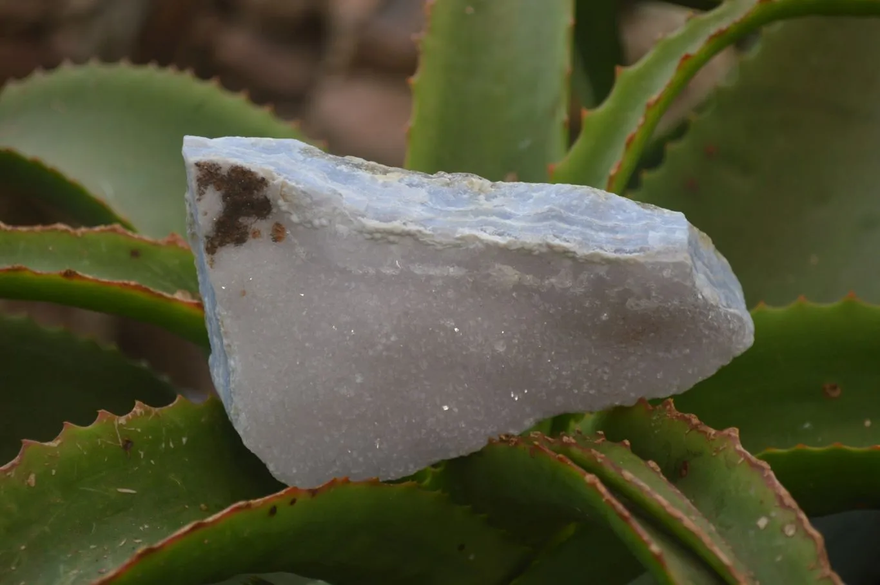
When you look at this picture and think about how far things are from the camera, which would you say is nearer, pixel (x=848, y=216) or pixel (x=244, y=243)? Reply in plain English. Pixel (x=244, y=243).
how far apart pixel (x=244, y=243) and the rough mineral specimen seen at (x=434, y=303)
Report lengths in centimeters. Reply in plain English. Somewhere around 3.9 centimeters.
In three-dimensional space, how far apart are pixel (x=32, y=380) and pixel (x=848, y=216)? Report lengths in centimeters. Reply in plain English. Just about 21.5 centimeters.
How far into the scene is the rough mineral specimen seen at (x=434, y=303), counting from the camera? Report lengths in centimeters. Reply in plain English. Estimated at 28.4 centimeters.
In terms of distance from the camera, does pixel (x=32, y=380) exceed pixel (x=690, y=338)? yes
